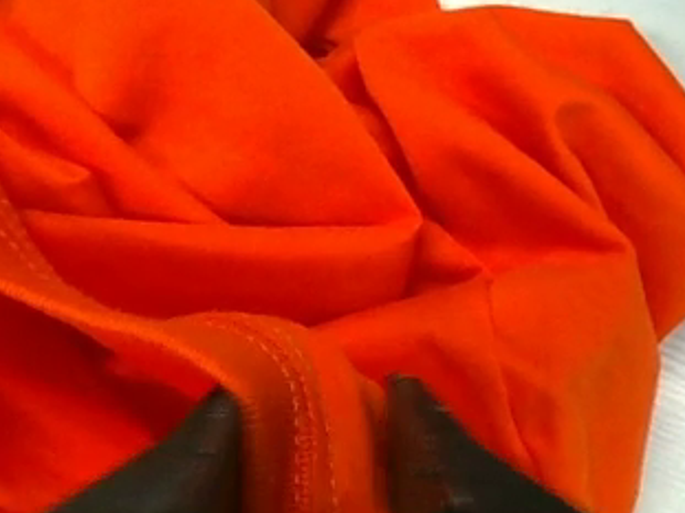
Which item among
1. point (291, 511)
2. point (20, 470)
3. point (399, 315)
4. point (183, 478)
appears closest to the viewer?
point (183, 478)

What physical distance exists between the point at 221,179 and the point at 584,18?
94 mm

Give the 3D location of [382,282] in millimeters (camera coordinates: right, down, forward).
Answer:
(9, 6, 196)

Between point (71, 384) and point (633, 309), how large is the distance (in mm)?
119

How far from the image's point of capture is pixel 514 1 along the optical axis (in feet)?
0.801

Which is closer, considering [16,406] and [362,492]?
[362,492]

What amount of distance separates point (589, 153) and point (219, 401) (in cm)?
10.9

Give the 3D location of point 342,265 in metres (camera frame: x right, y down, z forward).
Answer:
(0.000, 0.002, 0.191)

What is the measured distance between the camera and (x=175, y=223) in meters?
0.185

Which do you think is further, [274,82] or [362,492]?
[274,82]

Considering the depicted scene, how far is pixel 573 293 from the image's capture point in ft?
0.612

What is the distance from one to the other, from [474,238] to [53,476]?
4.11 inches

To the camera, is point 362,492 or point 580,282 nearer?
point 362,492

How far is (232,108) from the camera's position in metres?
0.185

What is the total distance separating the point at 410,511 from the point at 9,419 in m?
0.098

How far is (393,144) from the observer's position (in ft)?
0.665

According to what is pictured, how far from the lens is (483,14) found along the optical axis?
203mm

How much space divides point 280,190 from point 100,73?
46mm

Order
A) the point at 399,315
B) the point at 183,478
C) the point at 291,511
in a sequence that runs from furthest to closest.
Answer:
the point at 399,315
the point at 291,511
the point at 183,478

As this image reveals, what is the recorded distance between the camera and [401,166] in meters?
0.203

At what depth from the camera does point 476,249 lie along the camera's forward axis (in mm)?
201

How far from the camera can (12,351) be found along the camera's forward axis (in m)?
0.171

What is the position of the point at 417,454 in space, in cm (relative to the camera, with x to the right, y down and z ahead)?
(0.9, 2.4, 10.5)
